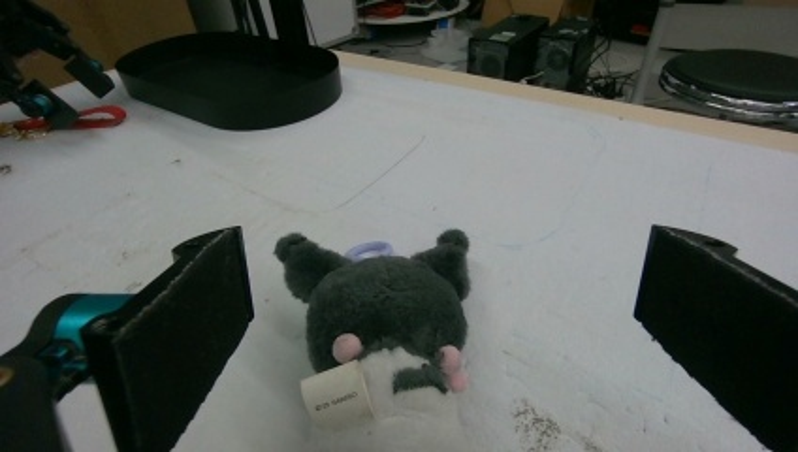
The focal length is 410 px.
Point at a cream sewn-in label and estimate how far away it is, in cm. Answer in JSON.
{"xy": [334, 390], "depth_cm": 11.6}
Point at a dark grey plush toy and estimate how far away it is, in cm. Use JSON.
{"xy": [383, 300], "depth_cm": 14.7}
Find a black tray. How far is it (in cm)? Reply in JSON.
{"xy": [241, 81], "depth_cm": 47.0}
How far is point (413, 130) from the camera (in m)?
0.353
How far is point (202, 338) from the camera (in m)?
0.073
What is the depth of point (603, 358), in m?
0.178
